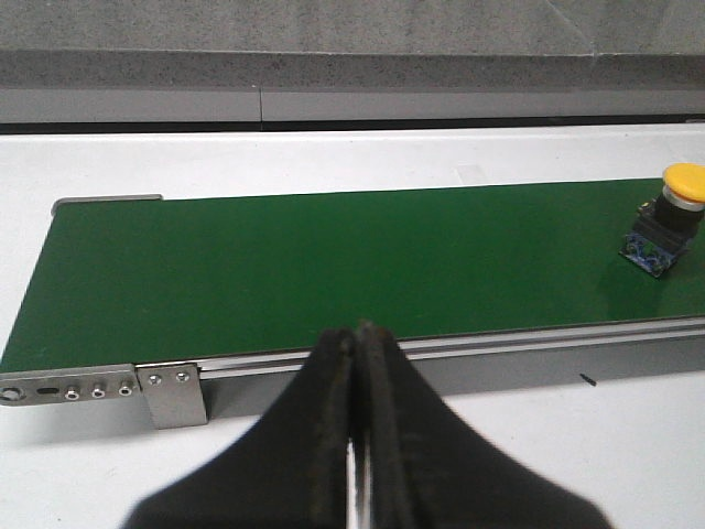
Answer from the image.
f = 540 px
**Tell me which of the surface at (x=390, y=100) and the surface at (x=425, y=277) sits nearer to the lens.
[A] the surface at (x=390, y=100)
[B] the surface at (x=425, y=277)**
[B]

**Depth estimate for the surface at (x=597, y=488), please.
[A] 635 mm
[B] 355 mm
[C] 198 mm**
[B]

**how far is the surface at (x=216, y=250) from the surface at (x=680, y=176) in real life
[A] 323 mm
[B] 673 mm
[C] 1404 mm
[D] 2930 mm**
[A]

